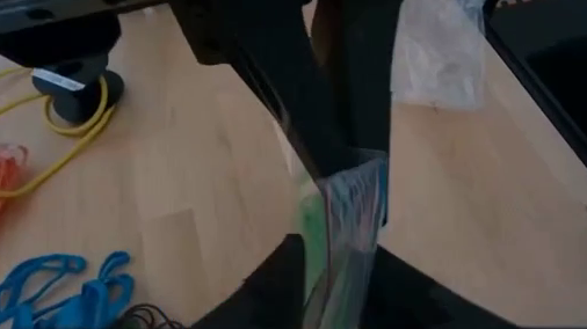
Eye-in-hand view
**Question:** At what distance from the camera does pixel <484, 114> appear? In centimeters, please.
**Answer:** Somewhere near 35.3 centimeters.

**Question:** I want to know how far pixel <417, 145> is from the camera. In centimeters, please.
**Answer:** The camera is 33.6 centimeters from pixel <417, 145>.

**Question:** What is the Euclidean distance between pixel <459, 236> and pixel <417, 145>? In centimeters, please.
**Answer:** 8.9 centimeters or so.

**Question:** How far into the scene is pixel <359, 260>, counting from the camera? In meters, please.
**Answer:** Pixel <359, 260> sits about 0.089 meters away.

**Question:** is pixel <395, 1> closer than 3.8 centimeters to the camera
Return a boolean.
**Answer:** false

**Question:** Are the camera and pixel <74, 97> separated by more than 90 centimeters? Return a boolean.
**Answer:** false

